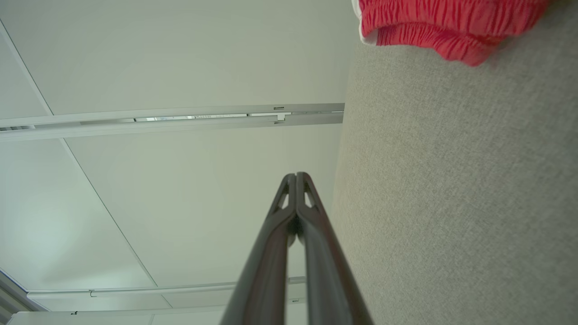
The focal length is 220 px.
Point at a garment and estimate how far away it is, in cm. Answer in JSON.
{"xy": [443, 23], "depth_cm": 11.2}
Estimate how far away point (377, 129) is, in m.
0.268
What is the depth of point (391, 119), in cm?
23.3
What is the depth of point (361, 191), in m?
0.327
